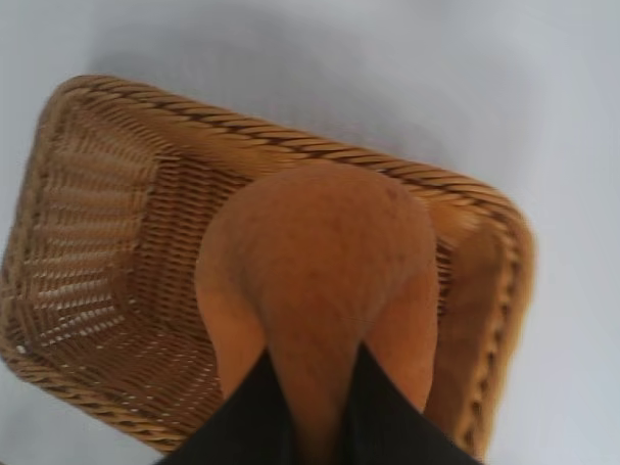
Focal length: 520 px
What distance separates pixel (x=609, y=86) from the camera? Use millimeters. Leave out the unit.
Answer:
294
Quick one: depth of pixel (x=447, y=406)? Use millimeters. Leave out the unit.
Answer:
260
Pixel (x=414, y=106) — depth? Use millimeters. Leave out the unit.
Answer:
324
Pixel (x=126, y=228) further away than pixel (x=580, y=185)? Reply YES or NO.
Answer:
YES
I want to know how far pixel (x=426, y=121) is from the camera. Use millimeters. Leave out the unit.
Answer:
321
From where this photo was taken, how far away is pixel (x=116, y=355)? Use millimeters. Leave out the unit.
Answer:
339
